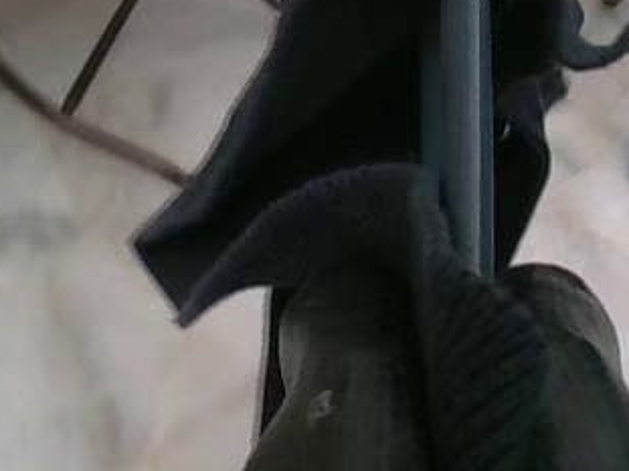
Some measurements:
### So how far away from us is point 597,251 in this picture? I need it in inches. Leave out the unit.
35.8

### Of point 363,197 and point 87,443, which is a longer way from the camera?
point 87,443

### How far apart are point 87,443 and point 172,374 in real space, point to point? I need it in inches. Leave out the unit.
4.1

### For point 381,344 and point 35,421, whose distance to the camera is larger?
point 35,421

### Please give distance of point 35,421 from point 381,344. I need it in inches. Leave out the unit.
32.8

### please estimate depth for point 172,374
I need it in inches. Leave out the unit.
33.3

